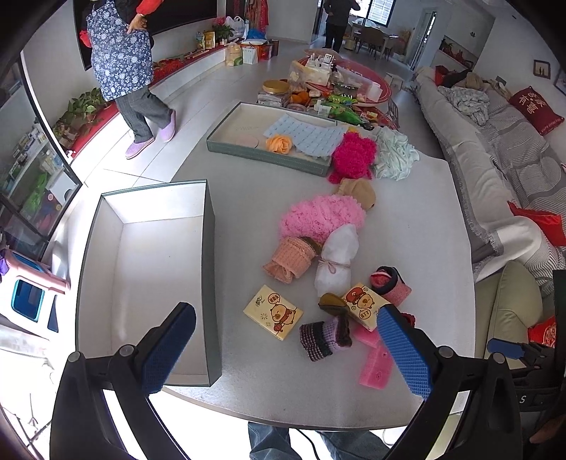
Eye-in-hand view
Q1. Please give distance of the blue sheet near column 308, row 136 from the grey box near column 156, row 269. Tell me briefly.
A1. Around 45.7 centimeters, point to point.

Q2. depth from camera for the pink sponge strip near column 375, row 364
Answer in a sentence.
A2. The pink sponge strip near column 375, row 364 sits about 27.9 centimeters away.

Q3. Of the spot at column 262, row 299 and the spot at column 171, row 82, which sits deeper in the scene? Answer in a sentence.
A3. The spot at column 171, row 82 is the more distant one.

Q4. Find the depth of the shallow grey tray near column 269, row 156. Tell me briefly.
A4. 44.3 centimeters.

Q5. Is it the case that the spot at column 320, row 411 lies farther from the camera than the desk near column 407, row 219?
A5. No

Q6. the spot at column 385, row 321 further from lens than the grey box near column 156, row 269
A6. No

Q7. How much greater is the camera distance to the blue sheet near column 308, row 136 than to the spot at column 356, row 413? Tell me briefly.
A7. 25.0 centimeters.

